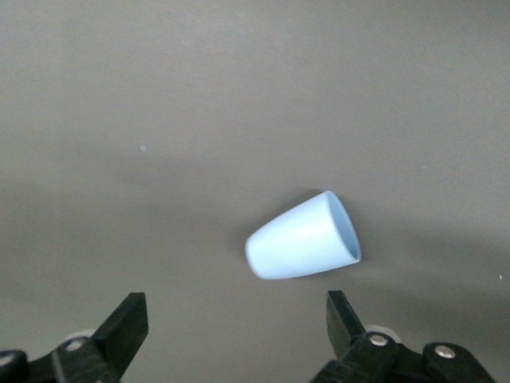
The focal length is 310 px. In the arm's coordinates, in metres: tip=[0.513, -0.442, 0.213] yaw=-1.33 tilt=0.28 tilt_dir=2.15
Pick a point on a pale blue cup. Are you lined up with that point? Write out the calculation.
Pale blue cup: pixel (311, 239)
Going straight down, the gripper lands at: (287, 229)
Error right in the image ≈ 0.025 m
Error up in the image ≈ -0.005 m
Image right, in the arm's axes = (cos(yaw), sin(yaw)) = (cos(-1.33), sin(-1.33)) = (0.238, -0.971)
Image up, in the arm's axes = (-sin(yaw), cos(yaw)) = (0.971, 0.238)
Move = error right × image right + error up × image up = 0.025 × (0.238, -0.971) + (-0.005) × (0.971, 0.238) = (0.001, -0.025) m
Goal = tip + move = (0.513, -0.442) + (0.001, -0.025) = (0.514, -0.467) m
Distance to move = √(0.001² + (-0.025)²) = 0.025 m
Lined up (within 0.02 m)? 0.025 ≥ 0.02, so no
